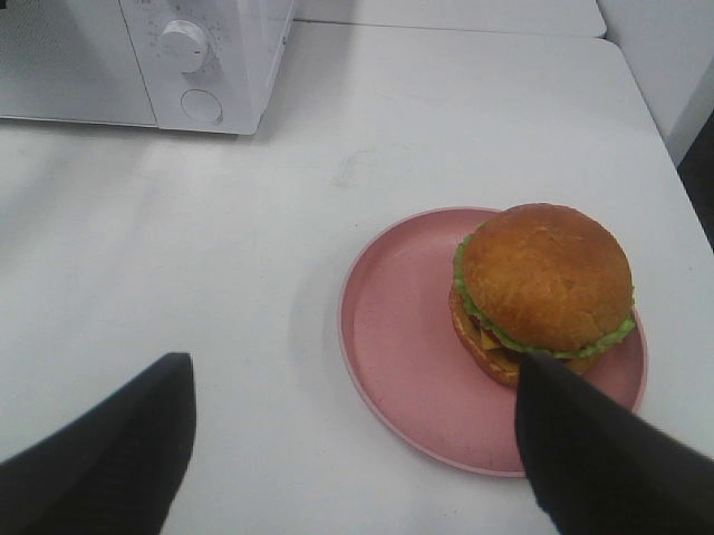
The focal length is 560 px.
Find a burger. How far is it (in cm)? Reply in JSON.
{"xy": [543, 284], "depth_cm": 32.6}
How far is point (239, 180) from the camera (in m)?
0.51
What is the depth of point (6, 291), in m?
0.43
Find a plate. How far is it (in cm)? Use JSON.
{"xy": [391, 323], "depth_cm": 40.8}
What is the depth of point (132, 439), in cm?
8.7
